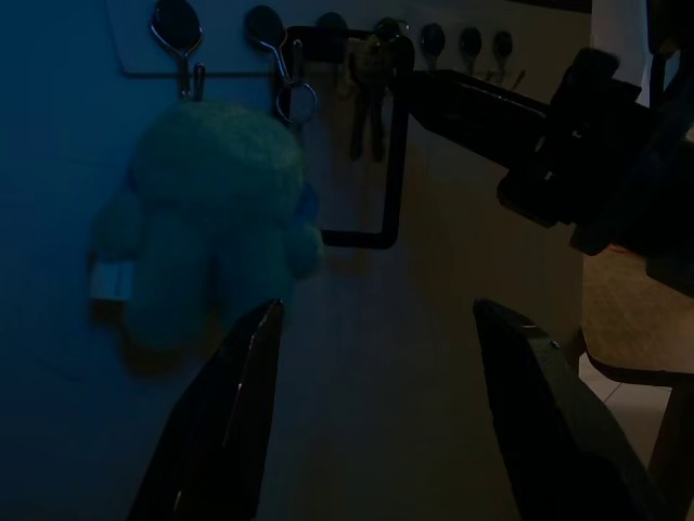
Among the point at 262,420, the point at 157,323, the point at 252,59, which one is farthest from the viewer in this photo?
the point at 252,59

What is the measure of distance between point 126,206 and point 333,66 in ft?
0.42

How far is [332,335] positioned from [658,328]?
426mm

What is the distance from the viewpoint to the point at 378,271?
259mm

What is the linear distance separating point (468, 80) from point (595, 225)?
84 mm

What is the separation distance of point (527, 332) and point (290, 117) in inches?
6.51

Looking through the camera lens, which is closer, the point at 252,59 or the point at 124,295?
the point at 124,295

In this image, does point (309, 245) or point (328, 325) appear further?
point (328, 325)

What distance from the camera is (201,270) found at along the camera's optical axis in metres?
0.15

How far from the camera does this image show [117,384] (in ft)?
0.58

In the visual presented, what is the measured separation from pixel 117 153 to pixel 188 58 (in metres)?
0.05

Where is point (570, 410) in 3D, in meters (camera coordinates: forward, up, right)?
(0.071, -0.024, 0.036)

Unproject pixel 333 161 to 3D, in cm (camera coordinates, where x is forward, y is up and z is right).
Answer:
(22.9, 5.2, -0.8)

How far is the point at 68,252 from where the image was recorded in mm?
162

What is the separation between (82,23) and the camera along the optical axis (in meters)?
0.16

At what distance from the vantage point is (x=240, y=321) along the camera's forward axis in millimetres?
93

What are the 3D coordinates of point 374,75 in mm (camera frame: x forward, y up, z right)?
(223, 94, 13)

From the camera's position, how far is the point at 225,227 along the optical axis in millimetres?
153

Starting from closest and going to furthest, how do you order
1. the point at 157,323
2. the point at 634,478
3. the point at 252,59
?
the point at 634,478 → the point at 157,323 → the point at 252,59

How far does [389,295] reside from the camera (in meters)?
0.27

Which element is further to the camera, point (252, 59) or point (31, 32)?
point (252, 59)

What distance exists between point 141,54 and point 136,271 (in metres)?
0.09

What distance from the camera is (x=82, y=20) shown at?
0.527 ft
